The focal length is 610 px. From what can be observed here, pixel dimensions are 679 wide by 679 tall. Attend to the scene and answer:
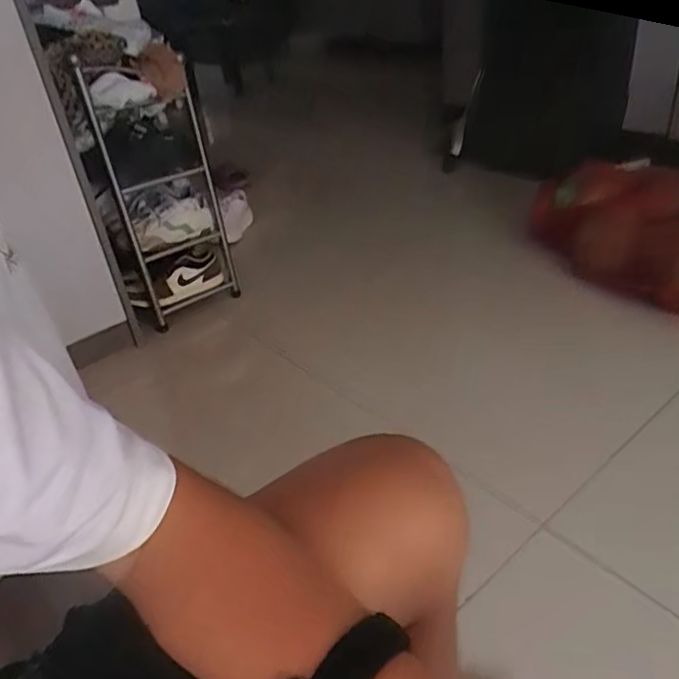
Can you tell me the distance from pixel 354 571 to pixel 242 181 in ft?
7.119

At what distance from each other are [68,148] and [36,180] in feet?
0.317

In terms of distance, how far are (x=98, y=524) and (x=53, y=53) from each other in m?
1.221

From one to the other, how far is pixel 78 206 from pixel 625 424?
4.394ft

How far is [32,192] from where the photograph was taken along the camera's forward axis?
1.277m

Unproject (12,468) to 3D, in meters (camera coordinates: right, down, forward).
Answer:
(-0.127, 0.050, 0.235)

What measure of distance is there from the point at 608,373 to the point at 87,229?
124.0 centimetres

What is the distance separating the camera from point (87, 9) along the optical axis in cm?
139.4

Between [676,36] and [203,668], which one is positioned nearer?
[203,668]

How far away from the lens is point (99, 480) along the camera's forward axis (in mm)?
279

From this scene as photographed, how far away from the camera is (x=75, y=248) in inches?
52.47

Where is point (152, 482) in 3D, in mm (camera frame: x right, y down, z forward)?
(-94, 72, 305)

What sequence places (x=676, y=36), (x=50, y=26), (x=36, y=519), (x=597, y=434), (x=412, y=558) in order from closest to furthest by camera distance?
(x=36, y=519) → (x=412, y=558) → (x=50, y=26) → (x=597, y=434) → (x=676, y=36)

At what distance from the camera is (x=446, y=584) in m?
0.340

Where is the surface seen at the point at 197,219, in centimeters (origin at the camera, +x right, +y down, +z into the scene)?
(-35.9, -30.4, 153.4)

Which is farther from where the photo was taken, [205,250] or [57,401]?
[205,250]

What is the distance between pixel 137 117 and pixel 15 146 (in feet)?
1.028

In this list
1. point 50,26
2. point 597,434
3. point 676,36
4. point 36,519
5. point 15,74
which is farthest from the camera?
point 676,36

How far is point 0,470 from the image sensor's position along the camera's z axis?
0.231 metres

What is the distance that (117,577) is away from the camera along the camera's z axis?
0.313 m

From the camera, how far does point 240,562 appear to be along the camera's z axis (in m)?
0.296

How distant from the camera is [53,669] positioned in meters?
0.351
